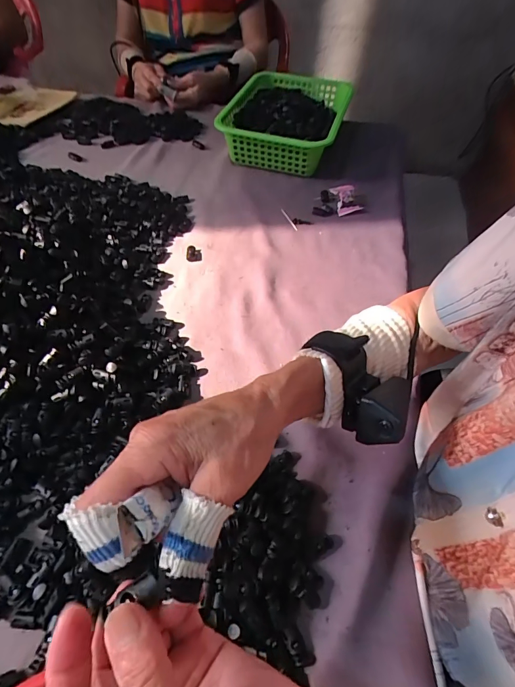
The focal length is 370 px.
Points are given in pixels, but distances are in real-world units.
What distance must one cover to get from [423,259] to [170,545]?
1.878 metres

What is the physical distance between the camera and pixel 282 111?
2.399 ft

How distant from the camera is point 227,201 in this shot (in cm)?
66.6

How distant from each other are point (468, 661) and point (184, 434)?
26.6 cm

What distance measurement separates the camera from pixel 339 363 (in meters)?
0.269

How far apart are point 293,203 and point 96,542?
62.0 centimetres

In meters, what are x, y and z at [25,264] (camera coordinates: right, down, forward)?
(-0.270, -0.092, 0.434)

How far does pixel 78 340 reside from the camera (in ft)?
1.329

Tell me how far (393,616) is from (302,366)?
9.37 inches

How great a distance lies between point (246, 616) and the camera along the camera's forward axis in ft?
0.940

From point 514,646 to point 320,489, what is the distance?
17.5 cm

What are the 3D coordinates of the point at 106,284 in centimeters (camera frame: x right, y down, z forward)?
(-19.4, -7.5, 47.8)

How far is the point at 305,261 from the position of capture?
0.572m

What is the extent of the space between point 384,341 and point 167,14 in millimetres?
990

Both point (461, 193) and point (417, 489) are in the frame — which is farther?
point (461, 193)

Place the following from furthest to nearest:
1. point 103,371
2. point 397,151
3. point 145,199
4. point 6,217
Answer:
point 397,151 → point 145,199 → point 6,217 → point 103,371

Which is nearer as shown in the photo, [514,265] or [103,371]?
[514,265]

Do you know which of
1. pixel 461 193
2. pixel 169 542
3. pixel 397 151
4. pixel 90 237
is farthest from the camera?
pixel 461 193

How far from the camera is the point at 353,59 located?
57.38 inches

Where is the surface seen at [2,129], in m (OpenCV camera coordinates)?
(-0.506, -0.425, 0.739)

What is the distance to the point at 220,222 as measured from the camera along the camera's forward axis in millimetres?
634

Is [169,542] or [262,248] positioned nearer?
[169,542]

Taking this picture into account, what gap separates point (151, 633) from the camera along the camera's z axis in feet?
0.509
